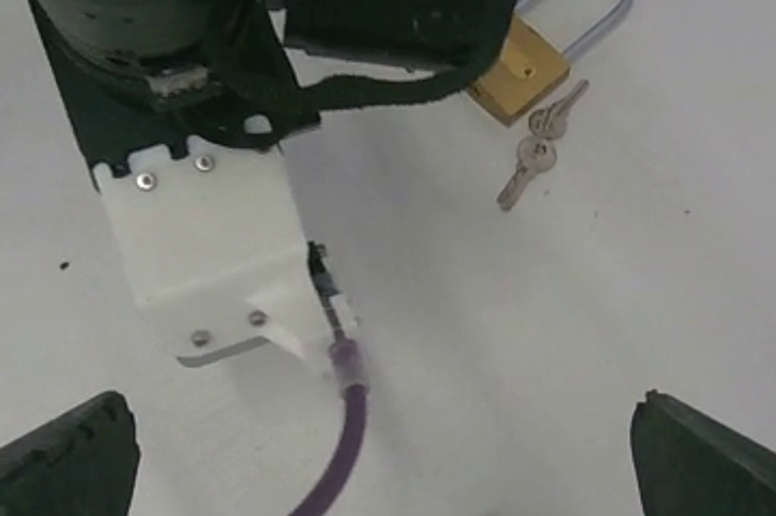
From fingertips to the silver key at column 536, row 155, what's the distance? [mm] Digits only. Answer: 303
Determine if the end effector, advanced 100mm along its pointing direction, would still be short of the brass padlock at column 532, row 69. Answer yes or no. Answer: yes
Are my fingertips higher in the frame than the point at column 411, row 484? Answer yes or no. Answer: yes
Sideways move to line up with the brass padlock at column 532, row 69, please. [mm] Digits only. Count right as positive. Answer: 72
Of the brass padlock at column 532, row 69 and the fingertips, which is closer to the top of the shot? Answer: the brass padlock at column 532, row 69
